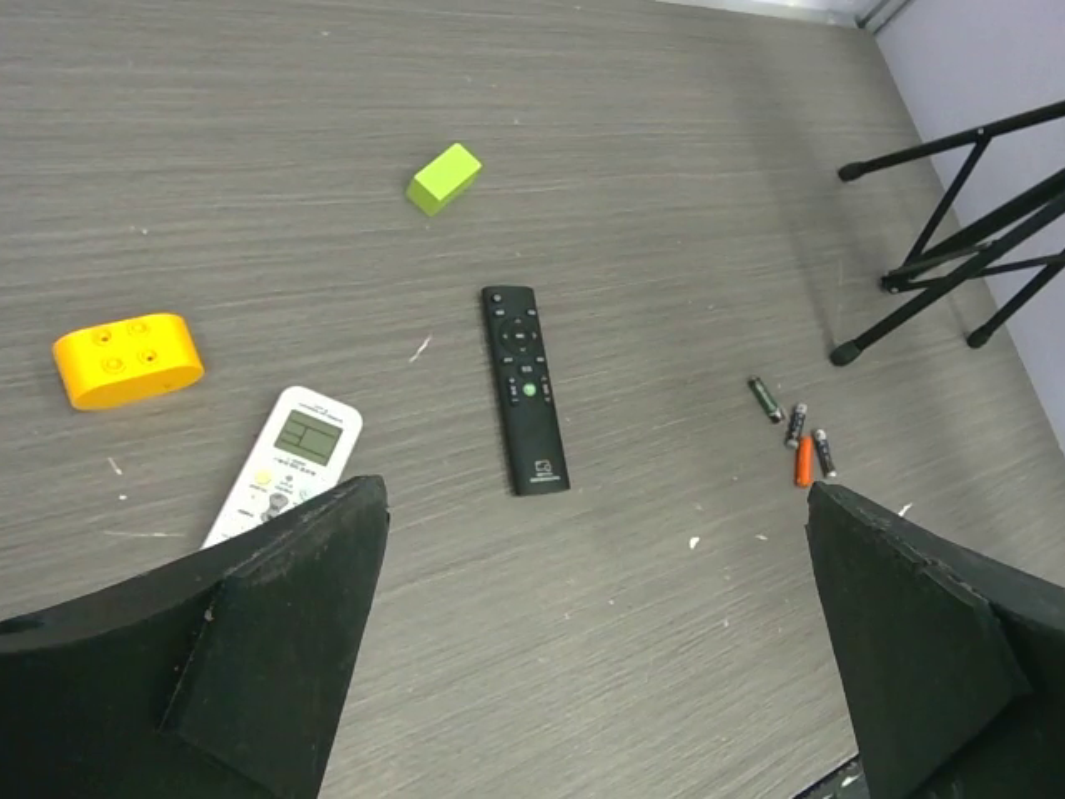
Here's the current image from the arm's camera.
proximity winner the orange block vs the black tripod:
the orange block
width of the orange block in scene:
0.043 m
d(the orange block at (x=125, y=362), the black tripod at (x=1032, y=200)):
0.661 m
